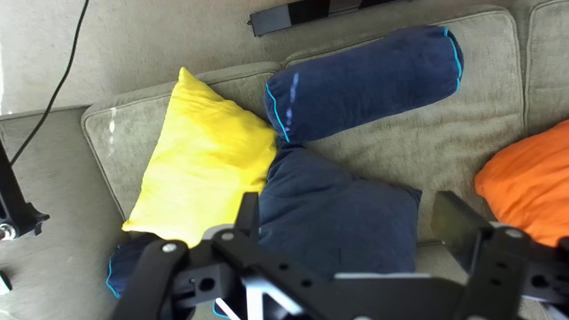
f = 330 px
Figure out whether pixel <282, 21> or pixel <204, 191> is nearer the camera.
Answer:
That would be pixel <204, 191>.
What is the depth value of pixel <125, 68>? Use cm.
Answer:
Depth: 131 cm.
Looking from the camera, how much further away is pixel <144, 238> than pixel <297, 73>? Use cm.
Answer:
The gap is 23 cm.
How far is it from pixel <297, 73> over to pixel <204, 191>? Use cm.
Answer:
roughly 33 cm
